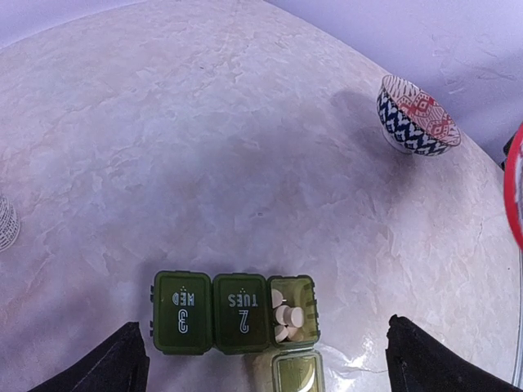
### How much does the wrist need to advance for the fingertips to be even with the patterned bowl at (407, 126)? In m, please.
around 0.201m

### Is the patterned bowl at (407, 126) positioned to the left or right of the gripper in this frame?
right

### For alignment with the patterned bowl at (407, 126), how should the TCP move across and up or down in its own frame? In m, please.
0.146m to the right, 0.035m up

